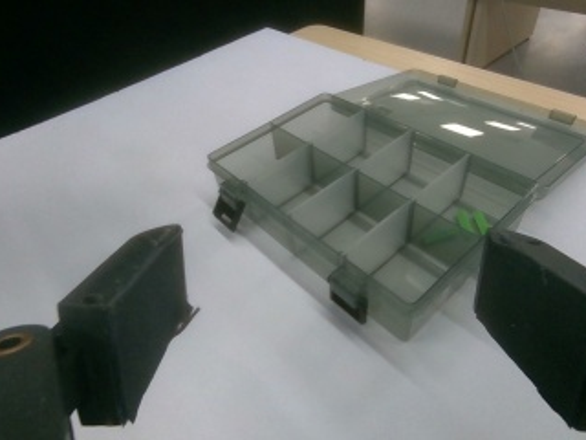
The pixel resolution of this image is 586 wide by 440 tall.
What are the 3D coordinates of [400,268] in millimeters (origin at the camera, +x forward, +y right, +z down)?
(262, 70, 32)

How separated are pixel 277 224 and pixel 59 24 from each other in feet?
1.889

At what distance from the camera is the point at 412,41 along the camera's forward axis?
1966 millimetres

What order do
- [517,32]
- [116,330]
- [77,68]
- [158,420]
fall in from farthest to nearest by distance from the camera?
[517,32], [77,68], [158,420], [116,330]

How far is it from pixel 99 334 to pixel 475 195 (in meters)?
0.294

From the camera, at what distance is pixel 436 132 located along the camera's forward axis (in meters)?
0.357

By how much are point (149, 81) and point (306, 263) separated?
373mm

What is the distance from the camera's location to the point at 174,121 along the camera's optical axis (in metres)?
0.431

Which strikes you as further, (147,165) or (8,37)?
(8,37)

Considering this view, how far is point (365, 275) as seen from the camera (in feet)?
0.692

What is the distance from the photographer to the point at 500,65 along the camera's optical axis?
1.731 m

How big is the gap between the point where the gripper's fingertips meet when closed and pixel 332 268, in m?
0.124

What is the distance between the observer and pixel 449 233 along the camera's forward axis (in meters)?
0.239

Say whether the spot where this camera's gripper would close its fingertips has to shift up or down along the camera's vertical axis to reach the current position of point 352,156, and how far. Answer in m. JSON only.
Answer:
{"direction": "up", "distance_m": 0.062}

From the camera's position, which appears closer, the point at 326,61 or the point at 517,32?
the point at 326,61

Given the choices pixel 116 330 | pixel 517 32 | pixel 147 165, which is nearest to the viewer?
pixel 116 330

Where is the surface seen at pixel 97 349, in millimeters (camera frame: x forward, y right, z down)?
(62, -30, 20)

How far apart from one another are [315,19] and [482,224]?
2.681 ft

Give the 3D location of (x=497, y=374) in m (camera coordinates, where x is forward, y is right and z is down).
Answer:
(0.208, 0.108, 0.082)

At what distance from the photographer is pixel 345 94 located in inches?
15.10

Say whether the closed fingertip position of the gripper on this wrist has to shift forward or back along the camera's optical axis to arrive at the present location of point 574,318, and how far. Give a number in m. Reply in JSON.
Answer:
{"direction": "back", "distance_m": 0.046}

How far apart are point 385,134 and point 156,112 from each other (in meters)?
0.262

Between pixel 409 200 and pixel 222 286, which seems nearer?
pixel 409 200

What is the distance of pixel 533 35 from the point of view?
1866 millimetres

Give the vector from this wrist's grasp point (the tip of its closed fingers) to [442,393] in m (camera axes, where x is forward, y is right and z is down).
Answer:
(0.092, 0.068, 0.083)

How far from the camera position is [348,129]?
1.082ft

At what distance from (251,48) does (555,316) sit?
55.4 centimetres
